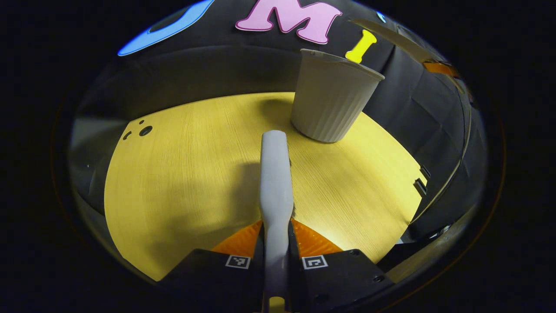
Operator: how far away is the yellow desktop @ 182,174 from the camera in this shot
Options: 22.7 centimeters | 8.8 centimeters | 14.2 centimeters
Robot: 22.7 centimeters
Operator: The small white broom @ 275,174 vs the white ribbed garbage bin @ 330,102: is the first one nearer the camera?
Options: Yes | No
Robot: Yes
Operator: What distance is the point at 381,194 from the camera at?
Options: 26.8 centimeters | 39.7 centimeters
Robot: 26.8 centimeters
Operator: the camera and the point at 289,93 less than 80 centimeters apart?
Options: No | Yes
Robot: Yes
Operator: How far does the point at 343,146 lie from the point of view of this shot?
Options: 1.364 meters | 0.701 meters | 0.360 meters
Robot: 0.360 meters
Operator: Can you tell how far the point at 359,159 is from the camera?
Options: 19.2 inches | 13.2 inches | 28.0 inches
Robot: 13.2 inches
